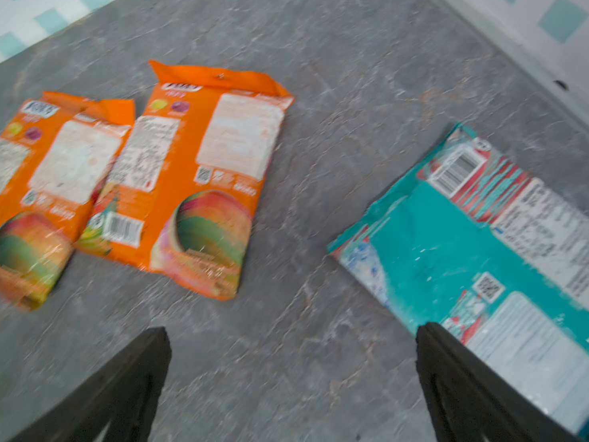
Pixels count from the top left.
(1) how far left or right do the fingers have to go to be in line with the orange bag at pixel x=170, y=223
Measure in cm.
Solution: left 9.1 centimeters
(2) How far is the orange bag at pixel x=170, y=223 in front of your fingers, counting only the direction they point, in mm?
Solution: 106 millimeters
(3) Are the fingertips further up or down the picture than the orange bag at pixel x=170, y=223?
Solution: down
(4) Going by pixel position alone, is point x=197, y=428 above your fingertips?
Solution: no
